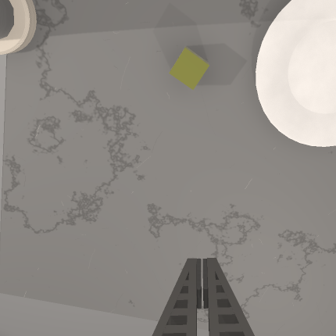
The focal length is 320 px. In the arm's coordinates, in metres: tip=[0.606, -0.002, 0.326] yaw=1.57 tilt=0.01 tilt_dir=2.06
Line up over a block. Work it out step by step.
Block: at (189, 68)
Spot straight below the gripper: (197, 117)
Offset right in the image ~ -0.008 m
Offset up in the image ~ 0.066 m
Image right, in the arm's axes = (cos(yaw), sin(yaw)) = (cos(1.57), sin(1.57)) = (0.001, 1.000)
Image up, in the arm's axes = (-sin(yaw), cos(yaw)) = (-1.000, 0.001)
Move = offset right * image right + offset up * image up = -0.008 * (0.001, 1.000) + 0.066 * (-1.000, 0.001) = (-0.066, -0.008) m
New position = tip + move = (0.606, -0.002) + (-0.066, -0.008) = (0.540, -0.010) m
Length of the move = sqrt((-0.066)**2 + (-0.008)**2) = 0.066 m
Lined up already (within 0.02 m)? 0.066 >= 0.02, so no
